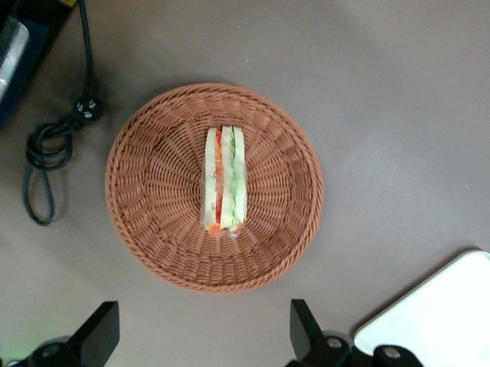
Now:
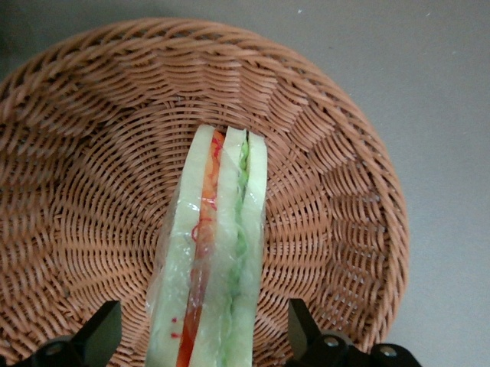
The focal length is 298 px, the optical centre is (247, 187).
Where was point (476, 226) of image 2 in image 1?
[371, 152]
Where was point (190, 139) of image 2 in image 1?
[205, 136]
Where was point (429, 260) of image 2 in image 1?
[349, 176]
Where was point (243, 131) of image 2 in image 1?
[230, 127]
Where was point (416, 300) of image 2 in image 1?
[347, 200]
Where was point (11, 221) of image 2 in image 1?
[131, 191]
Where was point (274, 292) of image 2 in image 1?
[264, 207]
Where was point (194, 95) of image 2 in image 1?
[203, 114]
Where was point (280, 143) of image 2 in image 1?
[251, 129]
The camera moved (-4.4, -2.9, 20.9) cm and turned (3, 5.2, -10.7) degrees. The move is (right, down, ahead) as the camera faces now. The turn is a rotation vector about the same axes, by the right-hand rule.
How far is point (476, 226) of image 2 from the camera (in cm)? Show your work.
Same point in image 1: (371, 152)
Lens distortion: small
Without the rotation = (371, 152) rotated by (-3, -5.2, 10.7) degrees = (343, 189)
Parallax in x = 343 − 476 = -133 px
Pixels from centre = 343 − 247 = 96 px
Depth = (focal length × move right − pixels from centre × move ahead) / parallax = (298 × (-4.4) − 96 × 20.9) / (-133) = (-1311.2 − 2006.4) / (-133) = -3317.6 / (-133) = 24.9 cm
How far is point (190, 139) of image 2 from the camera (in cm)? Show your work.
Same point in image 1: (205, 136)
Lens distortion: small
Without the rotation = (205, 136) rotated by (-3, -5.2, 10.7) degrees = (187, 142)
Parallax in x = 187 − 190 = -3 px, too small to triangulate
Depth by eye ≈ 22.2 cm
